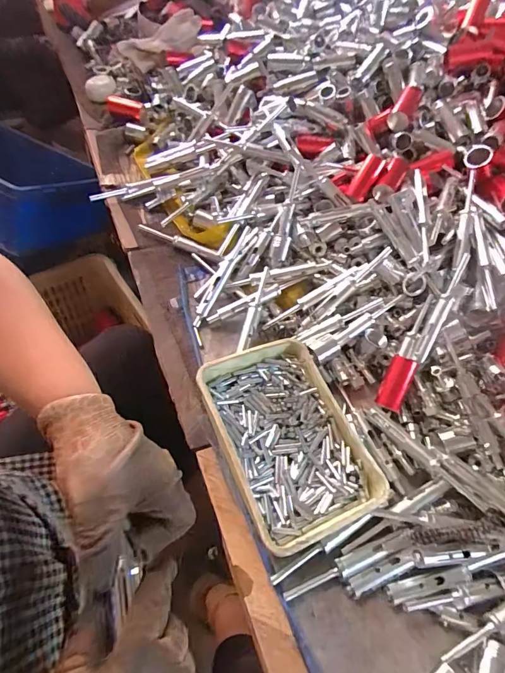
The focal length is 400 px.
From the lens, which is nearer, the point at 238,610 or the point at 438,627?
the point at 438,627

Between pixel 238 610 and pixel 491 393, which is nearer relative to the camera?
pixel 491 393

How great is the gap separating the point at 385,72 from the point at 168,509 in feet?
2.283

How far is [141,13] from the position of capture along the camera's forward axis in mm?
772

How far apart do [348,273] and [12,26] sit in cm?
120.5

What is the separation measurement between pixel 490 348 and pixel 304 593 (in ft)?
1.186

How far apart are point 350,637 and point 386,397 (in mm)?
234

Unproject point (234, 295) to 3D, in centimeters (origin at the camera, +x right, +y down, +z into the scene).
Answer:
(-2.4, -5.6, 53.8)

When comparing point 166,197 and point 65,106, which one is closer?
point 166,197

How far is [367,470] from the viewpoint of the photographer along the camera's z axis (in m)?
0.411

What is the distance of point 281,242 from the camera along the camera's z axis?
55.4 centimetres

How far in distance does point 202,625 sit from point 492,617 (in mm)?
605

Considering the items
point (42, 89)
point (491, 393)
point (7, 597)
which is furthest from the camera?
point (42, 89)

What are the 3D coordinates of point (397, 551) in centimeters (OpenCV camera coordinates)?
(14.2, 21.1, 39.2)

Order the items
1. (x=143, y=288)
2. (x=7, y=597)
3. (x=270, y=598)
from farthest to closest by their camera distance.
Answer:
1. (x=143, y=288)
2. (x=270, y=598)
3. (x=7, y=597)

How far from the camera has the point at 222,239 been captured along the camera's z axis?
574 millimetres

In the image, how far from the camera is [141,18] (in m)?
0.771

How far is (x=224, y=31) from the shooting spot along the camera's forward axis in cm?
76.1

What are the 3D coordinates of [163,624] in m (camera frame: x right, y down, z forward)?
(-0.058, 0.188, 0.262)

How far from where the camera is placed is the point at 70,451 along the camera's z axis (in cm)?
27.6

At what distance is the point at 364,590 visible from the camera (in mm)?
366

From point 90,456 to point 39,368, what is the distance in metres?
0.086

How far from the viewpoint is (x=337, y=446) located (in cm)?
43.2
